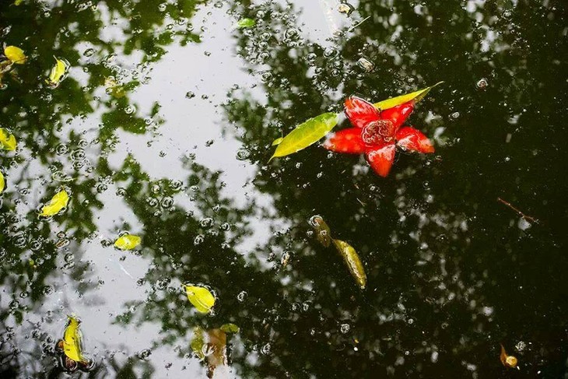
Q: Sanity check: how long is the thin stick at pixel (518, 212) really? Use cm. Roughly is fine.
A: 5 cm
